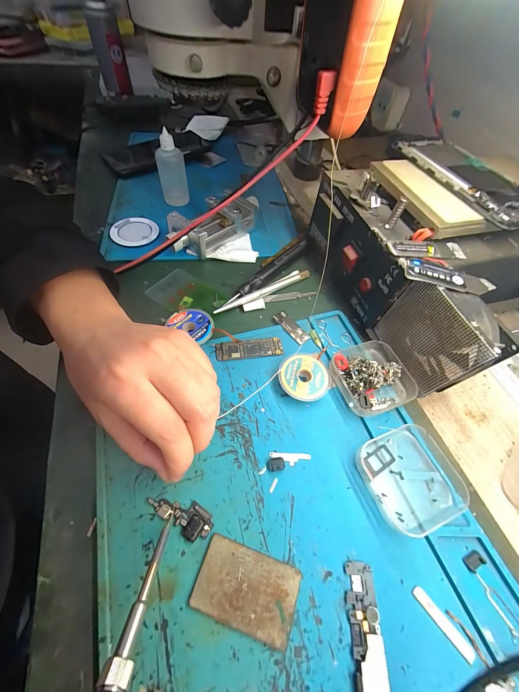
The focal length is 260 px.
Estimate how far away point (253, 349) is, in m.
0.244
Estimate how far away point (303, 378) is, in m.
0.223
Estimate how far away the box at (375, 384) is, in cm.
23.2
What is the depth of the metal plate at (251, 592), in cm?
15.6
